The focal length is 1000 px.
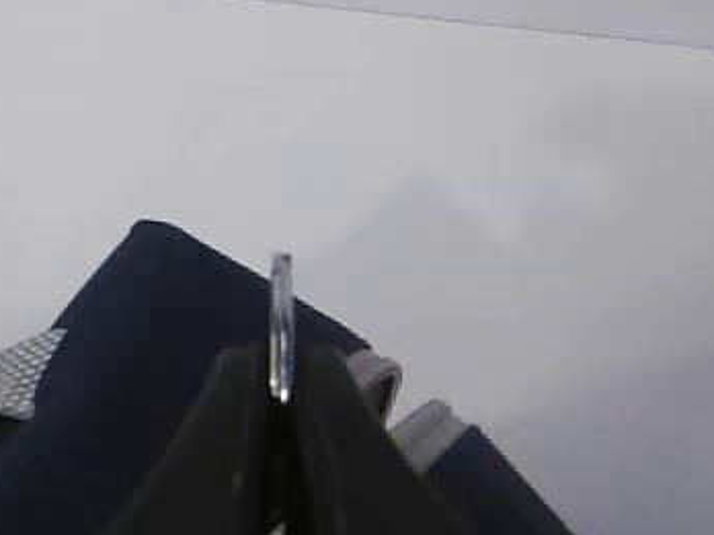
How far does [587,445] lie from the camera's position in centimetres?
40.4

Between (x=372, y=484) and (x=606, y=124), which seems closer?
(x=372, y=484)

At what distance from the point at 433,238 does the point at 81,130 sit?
0.233m

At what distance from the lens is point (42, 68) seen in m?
0.628

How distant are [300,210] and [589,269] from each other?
0.145 m

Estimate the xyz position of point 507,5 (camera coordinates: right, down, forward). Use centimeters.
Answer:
(8.5, -14.8, 56.8)

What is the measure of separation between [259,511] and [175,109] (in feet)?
1.662

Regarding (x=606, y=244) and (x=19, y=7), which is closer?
(x=606, y=244)

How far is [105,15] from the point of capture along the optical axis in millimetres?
646

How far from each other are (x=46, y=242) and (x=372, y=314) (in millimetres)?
189

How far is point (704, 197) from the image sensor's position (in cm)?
46.2

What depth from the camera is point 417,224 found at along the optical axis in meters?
0.487

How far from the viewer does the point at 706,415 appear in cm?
40.2

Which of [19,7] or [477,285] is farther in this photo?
[19,7]

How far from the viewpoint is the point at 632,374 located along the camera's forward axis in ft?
1.371

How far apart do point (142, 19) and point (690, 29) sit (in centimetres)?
33.0

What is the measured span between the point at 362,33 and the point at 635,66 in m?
0.155

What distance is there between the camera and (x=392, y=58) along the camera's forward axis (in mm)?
564

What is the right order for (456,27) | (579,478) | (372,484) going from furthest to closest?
(456,27), (579,478), (372,484)

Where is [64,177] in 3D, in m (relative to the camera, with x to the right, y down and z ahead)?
(-0.166, -0.051, 0.559)

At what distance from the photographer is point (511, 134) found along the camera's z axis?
51.0 cm

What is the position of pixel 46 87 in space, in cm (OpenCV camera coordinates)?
(-19.5, -11.3, 61.5)

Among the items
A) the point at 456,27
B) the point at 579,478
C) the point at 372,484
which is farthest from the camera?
the point at 456,27
